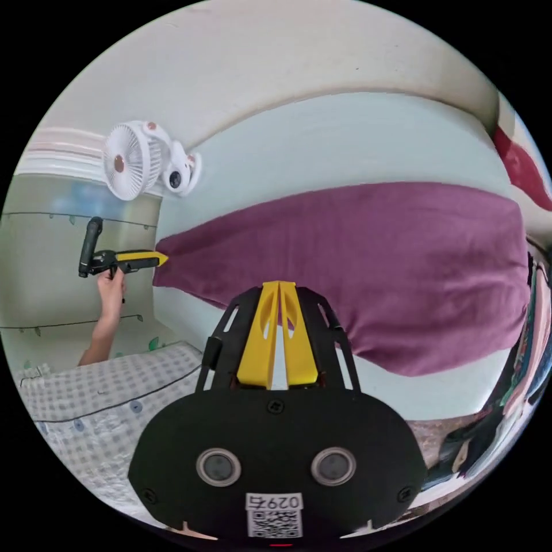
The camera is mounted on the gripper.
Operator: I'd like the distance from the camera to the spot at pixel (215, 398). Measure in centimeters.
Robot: Approx. 4.5cm.
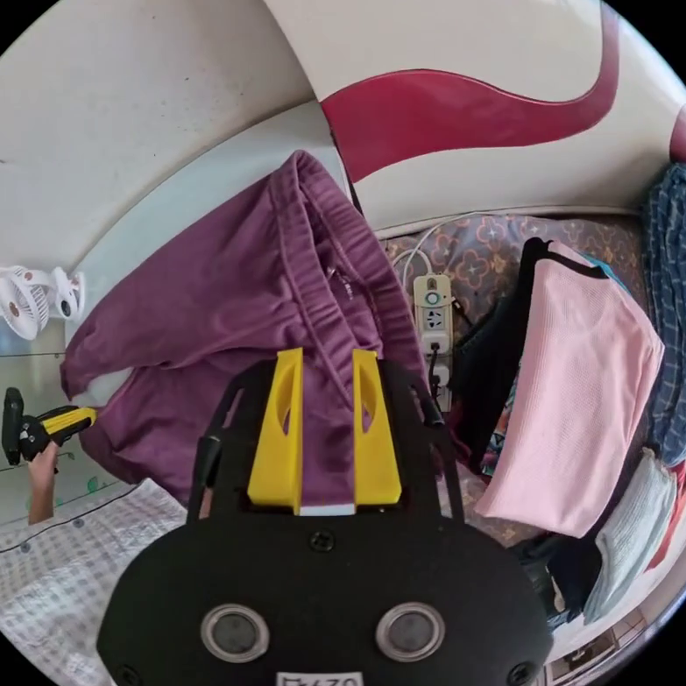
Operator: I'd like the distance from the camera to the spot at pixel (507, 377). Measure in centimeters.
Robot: Approx. 30.9cm.
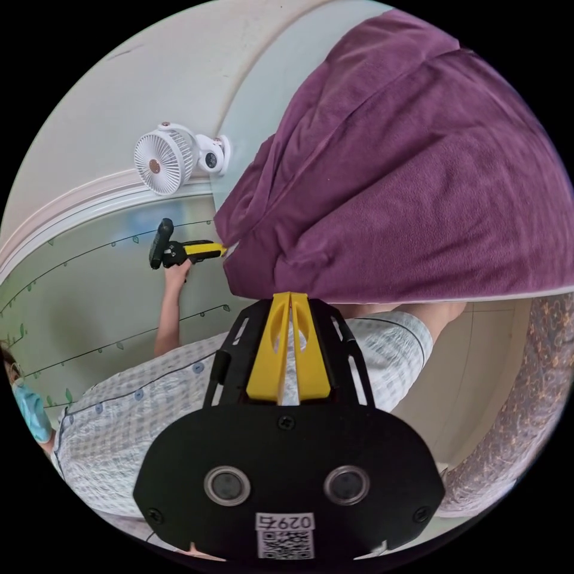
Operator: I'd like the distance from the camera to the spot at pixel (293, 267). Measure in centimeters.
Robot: Approx. 32.1cm.
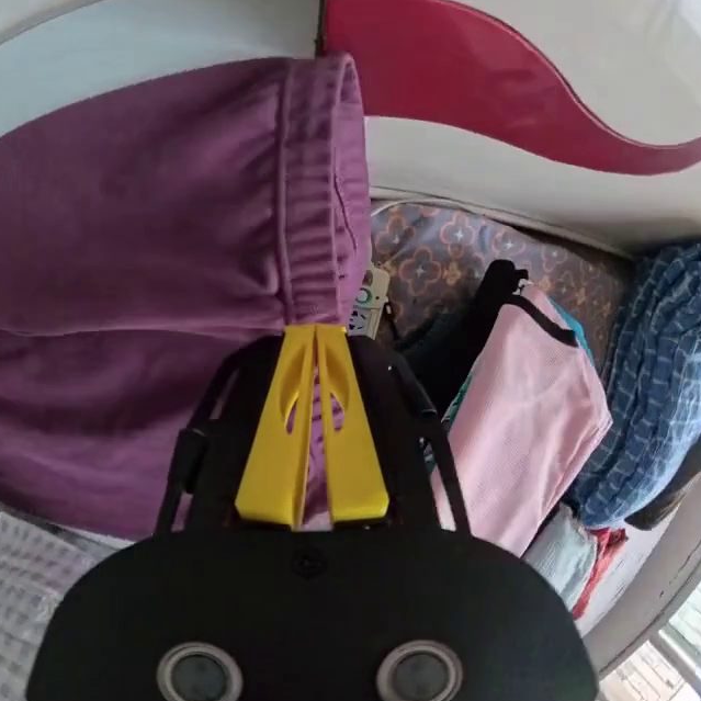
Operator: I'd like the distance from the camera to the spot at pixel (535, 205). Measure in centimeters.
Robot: Approx. 44.8cm.
